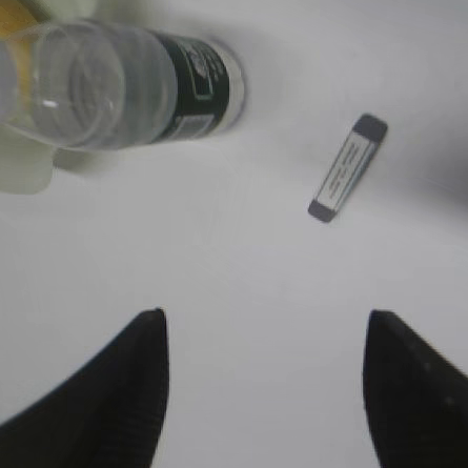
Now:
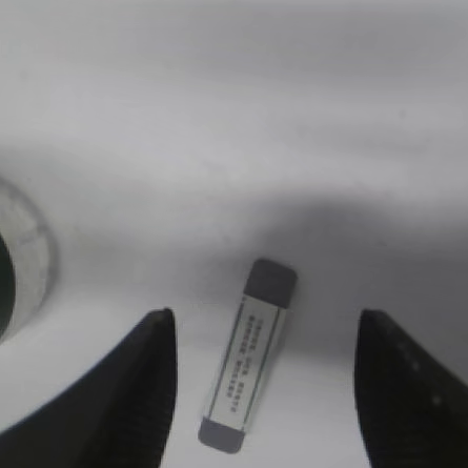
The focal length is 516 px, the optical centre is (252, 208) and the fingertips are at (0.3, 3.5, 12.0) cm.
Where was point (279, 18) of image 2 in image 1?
out of view
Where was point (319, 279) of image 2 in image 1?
[399, 132]
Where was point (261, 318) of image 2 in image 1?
[358, 146]
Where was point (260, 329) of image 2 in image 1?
[356, 152]
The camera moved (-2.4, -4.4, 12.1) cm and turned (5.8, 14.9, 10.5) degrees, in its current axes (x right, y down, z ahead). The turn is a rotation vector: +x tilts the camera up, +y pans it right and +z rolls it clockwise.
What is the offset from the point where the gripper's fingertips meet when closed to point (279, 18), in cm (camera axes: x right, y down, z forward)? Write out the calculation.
Same point in image 1: out of view, so can't triangulate
Depth ≈ 15.8 cm
Right of the camera = (x − centre x) × depth / focal length = (279 − 252) × 15.8 / 516 = 0.8 cm
Down from the camera = (y − centre y) × depth / focal length = (18 − 208) × 15.8 / 516 = -5.8 cm
From the fingertips = (right, down, depth) − fingertips = (0.8, -5.8, 15.8) − (0.3, 3.5, 12.0) = (0.5, -9.3, 3.8) cm
Is that point where the fingertips would close? no
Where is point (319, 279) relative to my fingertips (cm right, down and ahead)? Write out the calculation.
Same point in image 1: (399, 132)
Lens distortion: small
With the camera's turn undone = (399, 132) rotated by (-5.8, -14.9, -10.5) degrees = (250, 174)
Parallax in y = 174 − 279 = -105 px
Pixels from centre = 174 − 208 = -34 px
Depth = (focal length × move down − pixels from centre × move ahead) / parallax = (516 × (-4.4) − (-34) × 12.1) / (-105) = (-2270.4 − (-411.4)) / (-105) = -1859 / (-105) = 17.7 cm
Right of the camera = (x − centre x) × depth / focal length = (319 − 252) × 17.7 / 516 = 2.3 cm
Down from the camera = (y − centre y) × depth / focal length = (279 − 208) × 17.7 / 516 = 2.4 cm
From the fingertips = (right, down, depth) − fingertips = (2.3, 2.4, 17.7) − (0.3, 3.5, 12.0) = (2.0, -1.1, 5.7) cm
Is that point where the fingertips would close? no
